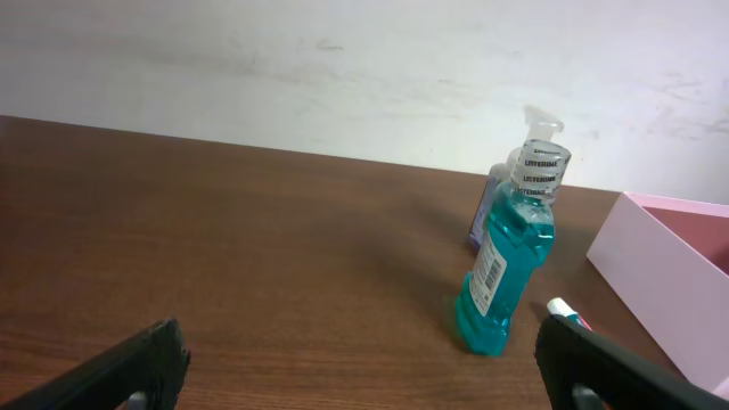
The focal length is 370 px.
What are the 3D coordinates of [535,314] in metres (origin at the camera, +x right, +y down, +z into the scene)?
(0.165, 0.105, 0.356)

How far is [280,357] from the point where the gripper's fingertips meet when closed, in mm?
210

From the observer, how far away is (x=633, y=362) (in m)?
0.066

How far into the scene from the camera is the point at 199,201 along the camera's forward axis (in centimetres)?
44.8

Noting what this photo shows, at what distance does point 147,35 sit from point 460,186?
0.519 meters

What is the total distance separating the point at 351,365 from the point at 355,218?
0.210 meters

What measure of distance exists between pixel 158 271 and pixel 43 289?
84 mm

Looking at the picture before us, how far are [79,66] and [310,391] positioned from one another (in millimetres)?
603

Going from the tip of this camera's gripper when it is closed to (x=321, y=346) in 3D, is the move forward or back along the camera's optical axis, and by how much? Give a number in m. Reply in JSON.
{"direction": "forward", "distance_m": 0.197}

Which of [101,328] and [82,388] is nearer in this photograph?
[82,388]

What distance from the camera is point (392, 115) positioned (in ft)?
1.949

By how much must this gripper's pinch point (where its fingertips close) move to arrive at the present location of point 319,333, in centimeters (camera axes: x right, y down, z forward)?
(-3.7, 7.1, 20.8)

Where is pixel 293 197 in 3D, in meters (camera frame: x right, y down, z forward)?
(-0.095, -0.011, 0.487)

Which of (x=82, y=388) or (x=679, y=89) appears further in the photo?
(x=679, y=89)

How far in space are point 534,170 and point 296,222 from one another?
27.4 centimetres

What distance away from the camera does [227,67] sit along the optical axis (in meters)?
0.557

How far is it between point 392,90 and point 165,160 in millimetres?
350

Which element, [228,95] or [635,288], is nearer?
[635,288]

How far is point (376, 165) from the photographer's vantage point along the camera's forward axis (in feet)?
2.014

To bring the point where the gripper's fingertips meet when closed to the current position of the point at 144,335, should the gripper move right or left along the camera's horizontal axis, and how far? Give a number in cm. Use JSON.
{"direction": "left", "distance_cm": 4.8}

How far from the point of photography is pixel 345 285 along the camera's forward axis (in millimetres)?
355

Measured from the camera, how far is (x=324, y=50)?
54.6cm

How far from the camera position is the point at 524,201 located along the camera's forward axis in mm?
263

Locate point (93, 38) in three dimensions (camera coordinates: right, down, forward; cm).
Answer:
(-39.8, -24.6, 53.6)

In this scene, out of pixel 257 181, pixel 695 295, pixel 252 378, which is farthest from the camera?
pixel 257 181

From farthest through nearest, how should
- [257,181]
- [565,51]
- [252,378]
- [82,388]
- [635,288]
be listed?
[565,51] > [257,181] > [635,288] > [252,378] > [82,388]

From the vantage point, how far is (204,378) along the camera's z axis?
0.837 feet
